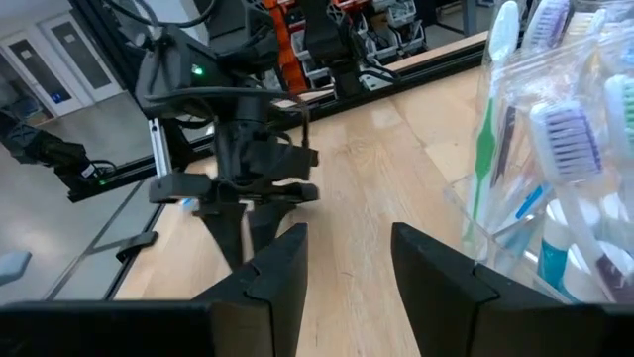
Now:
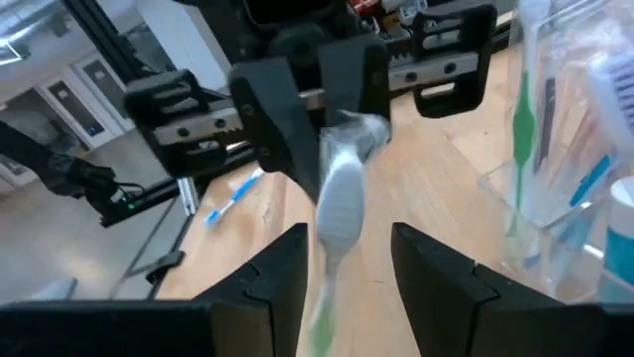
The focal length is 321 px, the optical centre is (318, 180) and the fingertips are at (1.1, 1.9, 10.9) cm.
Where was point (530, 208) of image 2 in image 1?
[484, 217]
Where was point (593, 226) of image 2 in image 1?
[533, 236]
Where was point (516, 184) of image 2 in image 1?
[475, 196]
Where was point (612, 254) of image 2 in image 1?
[543, 262]
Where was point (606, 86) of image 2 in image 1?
[541, 129]
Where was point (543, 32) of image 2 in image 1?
[500, 77]
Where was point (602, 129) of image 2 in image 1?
[538, 161]
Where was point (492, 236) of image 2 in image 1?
[452, 240]
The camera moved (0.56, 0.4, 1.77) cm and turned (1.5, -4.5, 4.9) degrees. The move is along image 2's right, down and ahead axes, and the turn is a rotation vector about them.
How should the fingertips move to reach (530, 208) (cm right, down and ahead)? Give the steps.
Match in image 1: (484, 217)
Lens distortion: small
With the camera's turn undone = (484, 217) rotated by (-1.5, 4.5, -4.9) degrees = (521, 211)
Parallax in x = 521 − 530 = -9 px, too small to triangulate
Depth ≈ 19.9 cm
Right of the camera ≈ 13.3 cm
Down from the camera ≈ 1.8 cm
From the fingertips = (right, down, depth) − fingertips = (13.3, 1.8, 19.9) − (1.1, 1.9, 10.9) = (12.2, -0.1, 9.0) cm
If I closed now, would that point be between the fingertips? no
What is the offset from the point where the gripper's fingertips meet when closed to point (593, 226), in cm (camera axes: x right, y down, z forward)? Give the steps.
Match in image 1: (533, 236)
Lens distortion: small
With the camera's turn undone = (533, 236) rotated by (-1.5, 4.5, -4.9) degrees = (577, 227)
Parallax in x = 577 − 593 = -16 px
Pixels from centre = 577 − 318 = 259 px
Depth = (focal length × move right − pixels from centre × move ahead) / parallax = (321 × 0.56 − 259 × 1.77) / (-16) = (179.76 − 458.43) / (-16) = -278.67 / (-16) = 17.4 cm
Right of the camera ≈ 15.1 cm
Down from the camera ≈ 2.5 cm
From the fingertips = (right, down, depth) − fingertips = (15.1, 2.5, 17.4) − (1.1, 1.9, 10.9) = (14.0, 0.6, 6.5) cm
If I closed now, would that point be between the fingertips? no
